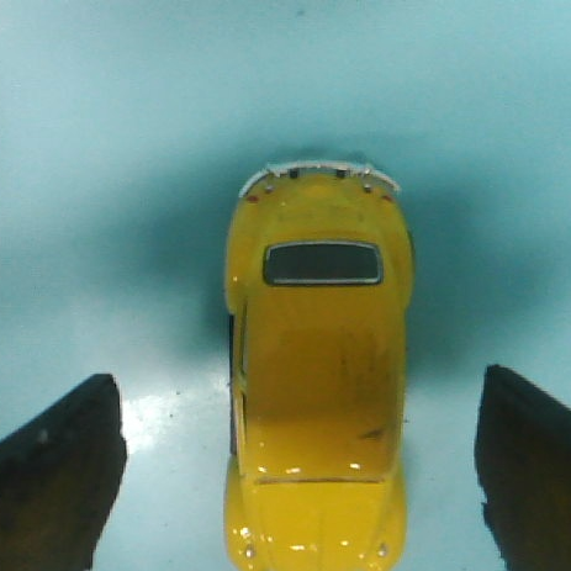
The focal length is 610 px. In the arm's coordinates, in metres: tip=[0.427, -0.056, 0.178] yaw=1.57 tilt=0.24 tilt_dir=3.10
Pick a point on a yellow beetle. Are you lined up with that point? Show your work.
Yellow beetle: pixel (316, 384)
Spot straight below the gripper: (294, 432)
Gap right in the image ~ 0.004 m
Gap up in the image ~ 0.010 m
Image right, in the arm's axes = (cos(yaw), sin(yaw)) = (cos(1.57), sin(1.57)) = (0.001, 1.000)
Image up, in the arm's axes = (-sin(yaw), cos(yaw)) = (-1.000, 0.001)
Move = gap right * image right + gap up * image up = 0.004 * (0.001, 1.000) + 0.010 * (-1.000, 0.001) = (-0.010, 0.004) m
Target = tip + move = (0.427, -0.056) + (-0.010, 0.004) = (0.417, -0.052) m
Length of the move = sqrt((-0.010)**2 + 0.004**2) = 0.011 m
Lined up (within 0.02 m)? 0.011 < 0.02, so yes
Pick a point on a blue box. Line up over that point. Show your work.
Blue box: pixel (88, 149)
Spot straight below the gripper: (294, 432)
Gap right in the image ~ -0.053 m
Gap up in the image ~ 0.057 m
Image right, in the arm's axes = (cos(yaw), sin(yaw)) = (cos(1.57), sin(1.57)) = (0.001, 1.000)
Image up, in the arm's axes = (-sin(yaw), cos(yaw)) = (-1.000, 0.001)
Move = gap right * image right + gap up * image up = -0.053 * (0.001, 1.000) + 0.057 * (-1.000, 0.001) = (-0.057, -0.053) m
Target = tip + move = (0.427, -0.056) + (-0.057, -0.053) = (0.370, -0.109) m
Length of the move = sqrt((-0.057)**2 + (-0.053)**2) = 0.078 m
Lined up before the move (within 0.02 m)? 0.078 >= 0.02, so no
